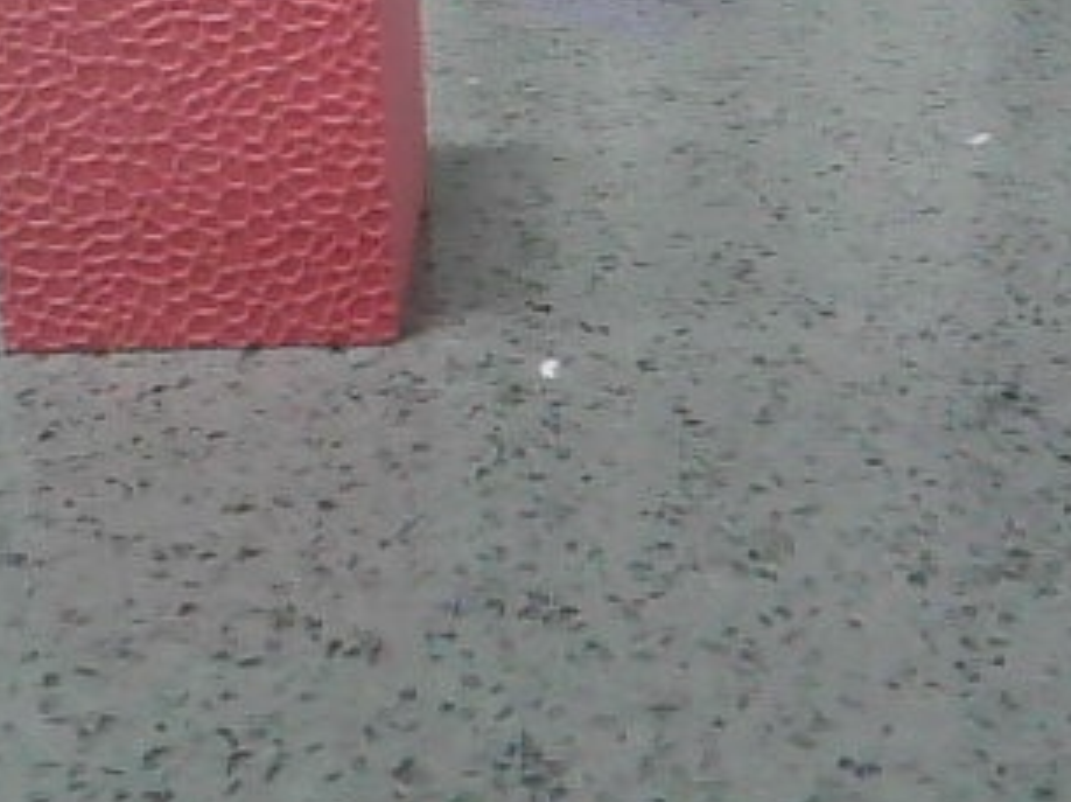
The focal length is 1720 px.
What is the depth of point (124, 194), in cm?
25.5
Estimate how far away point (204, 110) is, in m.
0.250
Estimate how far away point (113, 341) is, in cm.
26.3
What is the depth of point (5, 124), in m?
0.250
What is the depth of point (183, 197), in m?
0.256
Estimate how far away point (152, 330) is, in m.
0.263
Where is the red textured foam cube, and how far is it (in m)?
(201, 96), 0.250 m
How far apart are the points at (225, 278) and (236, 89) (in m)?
0.030
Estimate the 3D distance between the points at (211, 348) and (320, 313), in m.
0.018
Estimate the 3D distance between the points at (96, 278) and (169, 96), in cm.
3.2
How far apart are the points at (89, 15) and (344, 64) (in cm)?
3.6
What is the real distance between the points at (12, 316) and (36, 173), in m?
0.024
